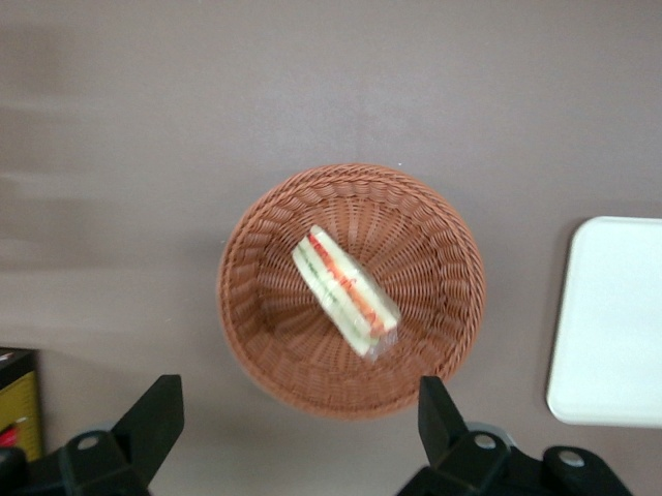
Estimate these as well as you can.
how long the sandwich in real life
about 14.9 cm

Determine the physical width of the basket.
about 29.4 cm

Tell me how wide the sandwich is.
about 5.5 cm

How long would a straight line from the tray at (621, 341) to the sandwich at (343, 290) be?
about 37.4 cm

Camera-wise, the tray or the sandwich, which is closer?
the sandwich

